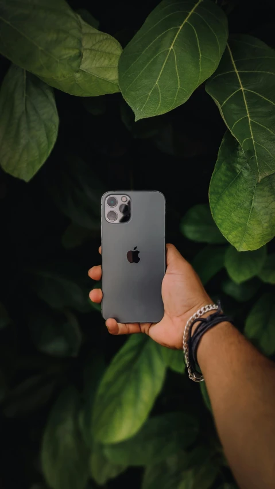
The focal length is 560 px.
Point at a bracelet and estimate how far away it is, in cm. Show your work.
Location: (198, 335)
Opposite edges: (189, 377), (218, 301)
Apparent size = √((218 - 189)² + (377 - 301)²) = 81 px
Actual size ≈ 8.4 cm
Depth = focal length · actual size / apparent size = 560 · 8.4 / 81 = 58.1 cm
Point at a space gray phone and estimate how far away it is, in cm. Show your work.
Location: (133, 255)
Opposite edges: (132, 321), (133, 190)
Apparent size = √((133 - 132)² + (321 - 190)²) = 131 px
Actual size ≈ 14.4 cm
Depth = focal length · actual size / apparent size = 560 · 14.4 / 131 = 61.6 cm
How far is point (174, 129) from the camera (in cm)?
64.0
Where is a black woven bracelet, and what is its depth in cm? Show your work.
Location: (201, 332)
Opposite edges: (189, 360), (220, 302)
Apparent size = √((220 - 189)² + (360 - 302)²) = 66 px
Actual size ≈ 6.7 cm
Depth = focal length · actual size / apparent size = 560 · 6.7 / 66 = 56.8 cm
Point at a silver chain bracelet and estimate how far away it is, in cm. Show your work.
Location: (186, 339)
Opposite edges: (189, 377), (201, 307)
Apparent size = √((201 - 189)² + (377 - 307)²) = 71 px
Actual size ≈ 7.4 cm
Depth = focal length · actual size / apparent size = 560 · 7.4 / 71 = 58.4 cm
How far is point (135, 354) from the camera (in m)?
0.66
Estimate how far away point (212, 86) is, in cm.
49.5
